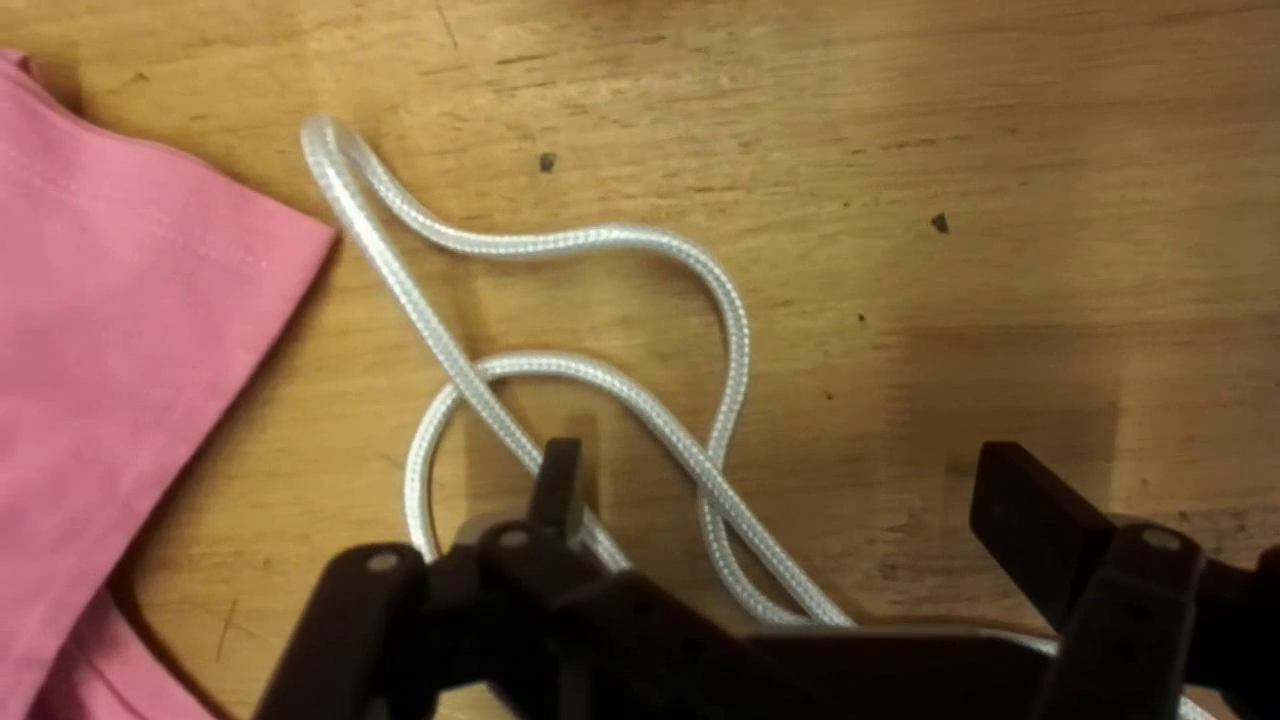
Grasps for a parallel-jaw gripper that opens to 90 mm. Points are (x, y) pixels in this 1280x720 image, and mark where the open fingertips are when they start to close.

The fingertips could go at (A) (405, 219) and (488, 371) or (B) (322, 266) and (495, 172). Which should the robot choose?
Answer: B

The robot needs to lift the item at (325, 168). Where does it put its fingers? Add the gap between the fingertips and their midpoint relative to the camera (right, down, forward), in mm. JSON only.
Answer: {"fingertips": [[397, 333], [507, 281]], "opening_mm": 29, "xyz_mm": [-44, -13, 169]}

